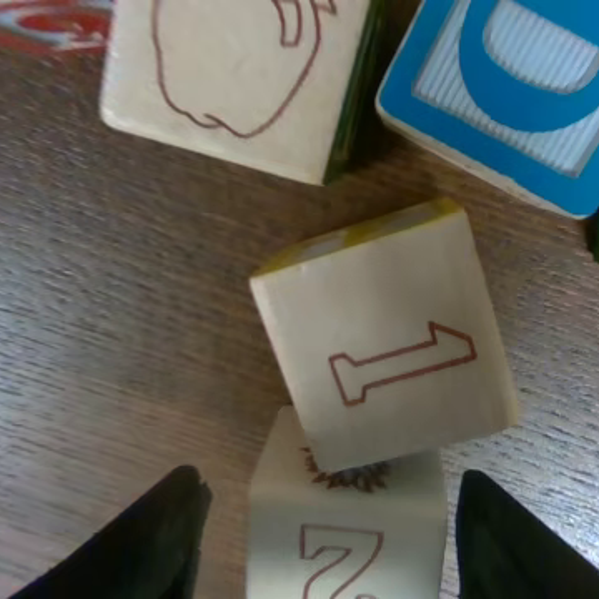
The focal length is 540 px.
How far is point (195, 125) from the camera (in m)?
0.068
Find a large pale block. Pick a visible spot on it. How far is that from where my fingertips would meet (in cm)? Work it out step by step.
Where the fingertips would meet: at (325, 496), depth ≈ 9.5 cm
Large pale block: at (373, 298), depth ≈ 7.0 cm
Ahead = object depth − fingertip depth = 7.0 − 9.5 = -2.5 cm
Right of the fingertips ≈ 0.6 cm
Down from the fingertips ≈ -3.5 cm
Distance = √(ahead² + right² + down²) = √((-2.5)² + 0.6² + (-3.5)²) = 4.3 cm
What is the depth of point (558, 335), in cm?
10.0
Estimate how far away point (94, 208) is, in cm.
10.4
